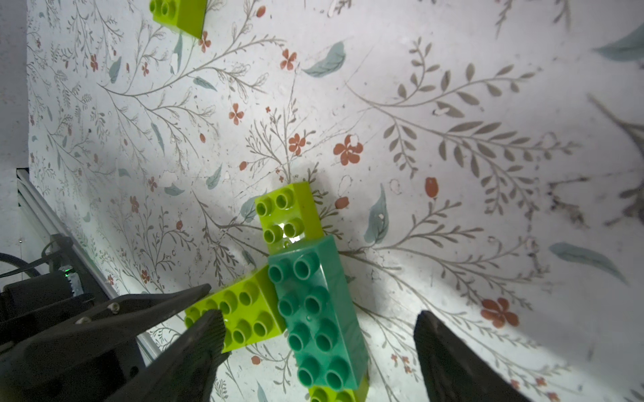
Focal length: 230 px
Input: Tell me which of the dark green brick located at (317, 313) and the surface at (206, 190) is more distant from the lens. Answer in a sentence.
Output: The surface at (206, 190) is deeper.
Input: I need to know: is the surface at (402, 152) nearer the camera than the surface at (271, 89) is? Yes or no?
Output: Yes.
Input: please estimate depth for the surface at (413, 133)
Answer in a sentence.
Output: The depth is 0.115 m.
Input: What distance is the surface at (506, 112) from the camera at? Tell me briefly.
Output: 0.098 m, roughly.
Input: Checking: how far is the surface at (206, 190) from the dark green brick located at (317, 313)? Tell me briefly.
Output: Looks like 0.142 m.
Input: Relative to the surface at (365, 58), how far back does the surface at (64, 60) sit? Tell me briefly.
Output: Around 0.177 m deeper.
